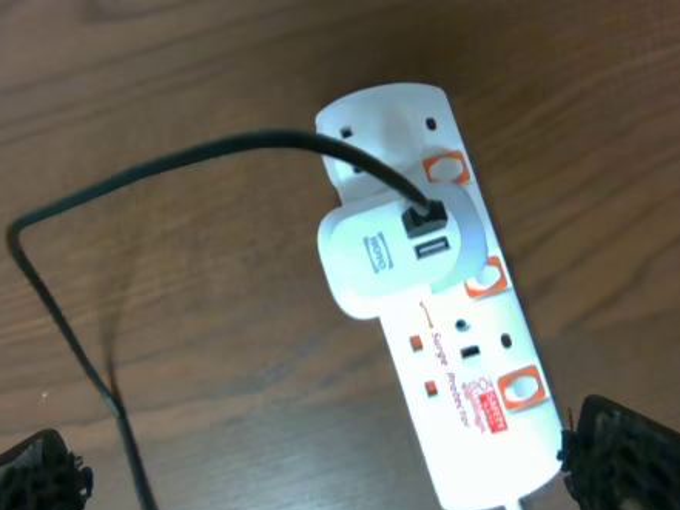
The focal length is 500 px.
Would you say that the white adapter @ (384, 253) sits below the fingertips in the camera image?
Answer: No.
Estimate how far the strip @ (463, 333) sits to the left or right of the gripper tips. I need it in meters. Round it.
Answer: 0.07 meters to the right, more or less.
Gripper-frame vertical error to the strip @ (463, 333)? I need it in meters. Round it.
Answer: The gripper should go 0.05 meters down.
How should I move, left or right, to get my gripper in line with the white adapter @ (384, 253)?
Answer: I'd say right.
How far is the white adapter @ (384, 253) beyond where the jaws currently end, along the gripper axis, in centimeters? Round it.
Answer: Around 12 centimeters forward.
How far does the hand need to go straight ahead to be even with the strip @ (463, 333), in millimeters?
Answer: Approx. 131 millimeters.
